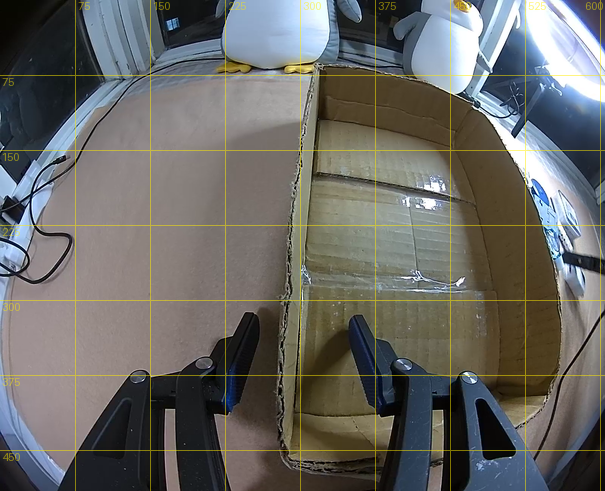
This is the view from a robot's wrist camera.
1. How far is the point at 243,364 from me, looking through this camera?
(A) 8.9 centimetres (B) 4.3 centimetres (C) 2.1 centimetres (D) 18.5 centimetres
(A)
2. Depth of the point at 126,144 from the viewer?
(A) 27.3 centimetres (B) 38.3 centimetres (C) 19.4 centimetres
(C)
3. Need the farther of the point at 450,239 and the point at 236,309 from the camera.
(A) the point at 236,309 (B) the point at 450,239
(B)
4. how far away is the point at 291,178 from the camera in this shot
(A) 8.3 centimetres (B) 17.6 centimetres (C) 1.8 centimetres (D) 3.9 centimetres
(B)
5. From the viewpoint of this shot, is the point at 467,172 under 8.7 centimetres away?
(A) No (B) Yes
(A)
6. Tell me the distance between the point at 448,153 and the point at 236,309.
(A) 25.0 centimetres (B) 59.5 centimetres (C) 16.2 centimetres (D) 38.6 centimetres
(A)
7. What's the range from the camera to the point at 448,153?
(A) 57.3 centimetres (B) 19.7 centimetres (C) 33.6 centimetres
(B)
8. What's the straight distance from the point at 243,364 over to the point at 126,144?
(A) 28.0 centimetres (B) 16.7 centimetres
(A)
